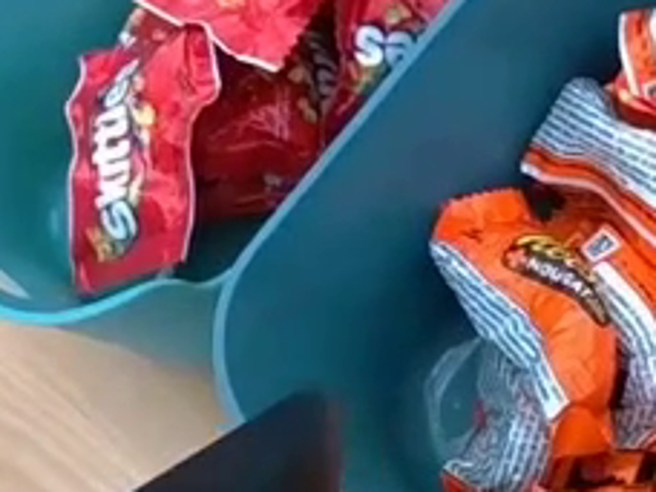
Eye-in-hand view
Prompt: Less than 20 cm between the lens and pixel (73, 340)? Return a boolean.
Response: false

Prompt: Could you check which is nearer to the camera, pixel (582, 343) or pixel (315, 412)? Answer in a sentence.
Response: Pixel (315, 412) is nearer.

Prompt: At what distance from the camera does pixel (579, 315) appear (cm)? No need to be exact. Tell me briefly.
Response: Roughly 20 cm.

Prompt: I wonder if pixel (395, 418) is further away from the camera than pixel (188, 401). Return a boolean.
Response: false

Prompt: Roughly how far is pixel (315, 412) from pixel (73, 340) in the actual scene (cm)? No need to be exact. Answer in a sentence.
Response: I get 24 cm.

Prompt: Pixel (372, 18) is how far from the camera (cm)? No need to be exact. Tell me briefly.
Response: About 26 cm from the camera.

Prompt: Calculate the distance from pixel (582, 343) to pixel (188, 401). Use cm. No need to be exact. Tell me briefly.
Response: About 14 cm apart.

